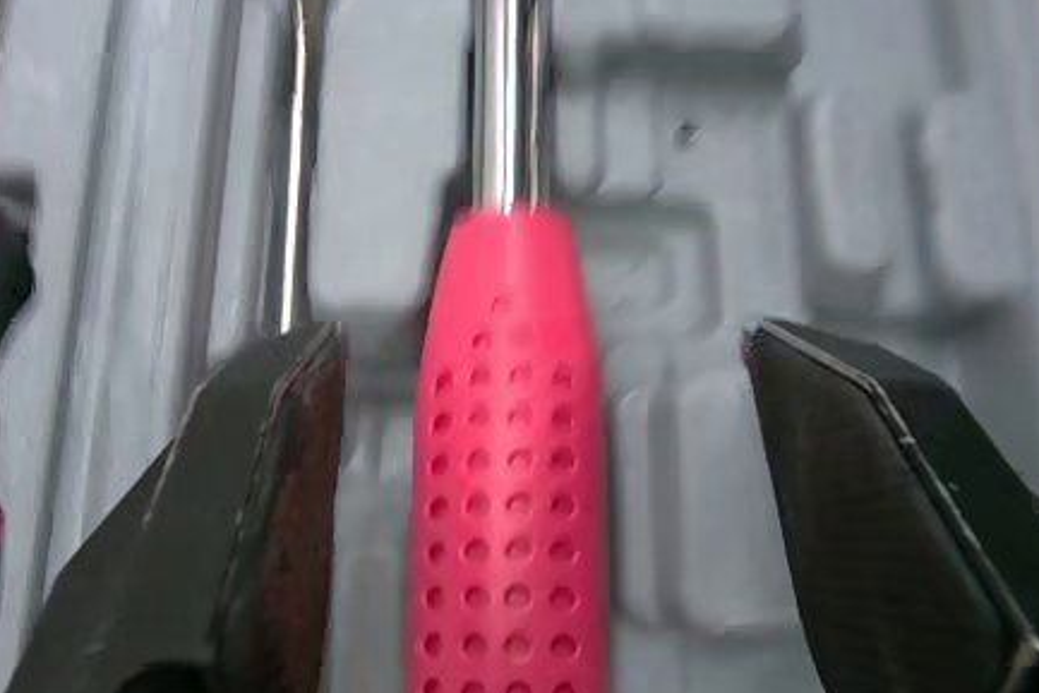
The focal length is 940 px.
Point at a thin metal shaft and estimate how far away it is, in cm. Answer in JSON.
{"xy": [512, 142], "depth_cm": 12.2}
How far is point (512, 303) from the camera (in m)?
0.113
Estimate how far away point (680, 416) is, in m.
0.114
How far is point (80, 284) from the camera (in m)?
0.115
